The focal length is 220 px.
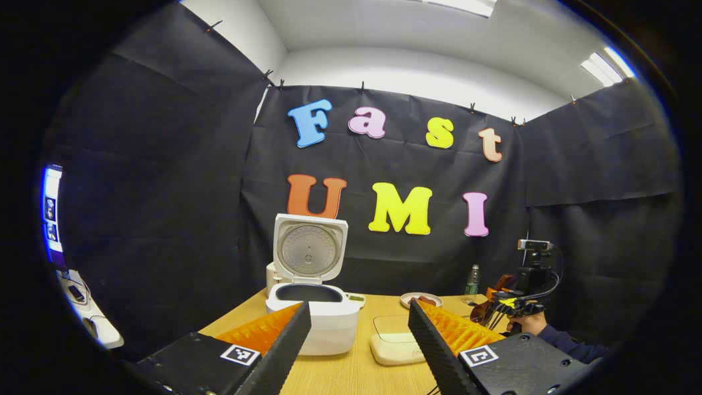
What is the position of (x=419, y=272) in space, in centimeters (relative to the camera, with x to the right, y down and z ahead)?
(35.6, 44.7, 101.4)

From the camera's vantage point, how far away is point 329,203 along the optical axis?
1088mm

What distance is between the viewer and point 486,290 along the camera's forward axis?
0.888m

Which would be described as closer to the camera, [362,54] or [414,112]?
[414,112]

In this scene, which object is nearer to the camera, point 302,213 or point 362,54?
point 302,213

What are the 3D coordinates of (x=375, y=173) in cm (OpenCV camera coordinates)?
(13.1, -14.3, 111.6)

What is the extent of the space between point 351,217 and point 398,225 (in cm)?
24.5

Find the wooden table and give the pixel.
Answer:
(356,381)

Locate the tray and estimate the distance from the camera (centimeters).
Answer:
(396, 345), 40.5 centimeters

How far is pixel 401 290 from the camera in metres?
1.003

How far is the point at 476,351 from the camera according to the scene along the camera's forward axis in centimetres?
5.5

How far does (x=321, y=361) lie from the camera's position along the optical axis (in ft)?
1.206

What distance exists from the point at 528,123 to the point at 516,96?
0.359 metres

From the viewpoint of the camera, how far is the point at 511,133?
103.2 centimetres

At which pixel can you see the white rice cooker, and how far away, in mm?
[316, 321], 379 mm

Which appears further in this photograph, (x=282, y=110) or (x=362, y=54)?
(x=362, y=54)

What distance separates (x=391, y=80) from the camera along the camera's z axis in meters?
1.393

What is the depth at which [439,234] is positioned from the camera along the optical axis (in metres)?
1.039

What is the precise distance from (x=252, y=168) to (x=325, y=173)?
0.414 metres

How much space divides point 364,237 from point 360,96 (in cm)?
95.8
